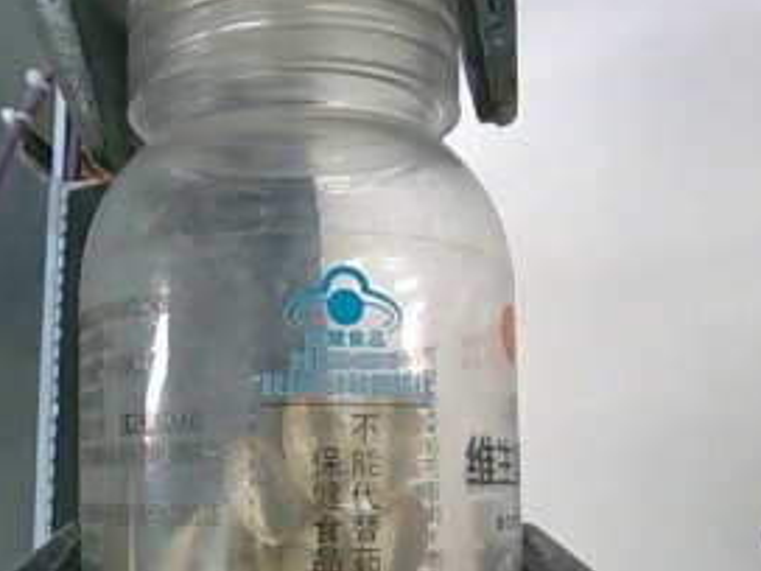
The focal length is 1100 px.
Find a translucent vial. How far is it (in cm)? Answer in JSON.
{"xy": [300, 463], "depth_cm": 10.9}
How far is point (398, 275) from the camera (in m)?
0.113
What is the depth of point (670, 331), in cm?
46.6
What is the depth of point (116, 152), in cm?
13.9
